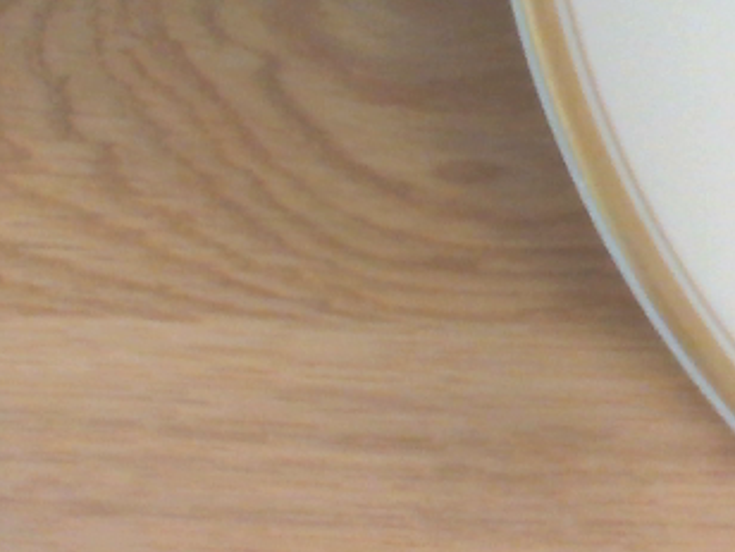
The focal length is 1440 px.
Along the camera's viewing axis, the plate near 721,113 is 7 in out.
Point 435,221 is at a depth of 8 in.
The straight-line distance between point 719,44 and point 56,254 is 4 in.
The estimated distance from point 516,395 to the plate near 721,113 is 2 in.
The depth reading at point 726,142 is 7 in.
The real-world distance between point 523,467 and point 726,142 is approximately 2 in.
